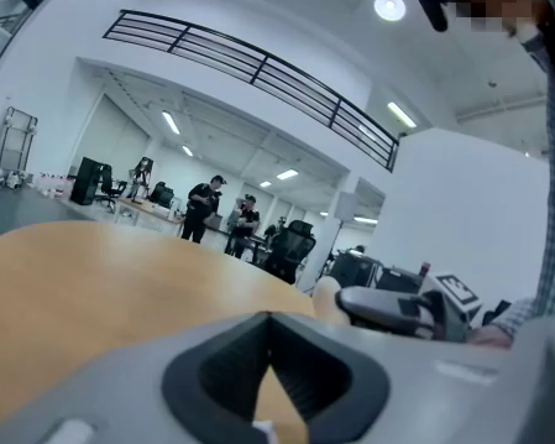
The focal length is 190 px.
Check which of pixel (309, 308) and pixel (424, 271) is farther from the camera.
Answer:
I'd go with pixel (424, 271).
What's the range from the camera to pixel (118, 88) (metres)?
Answer:
Around 2.33 metres.
How far does pixel (135, 278) lie from the point of view of this shot (metres)?
Answer:
It's about 0.34 metres away.
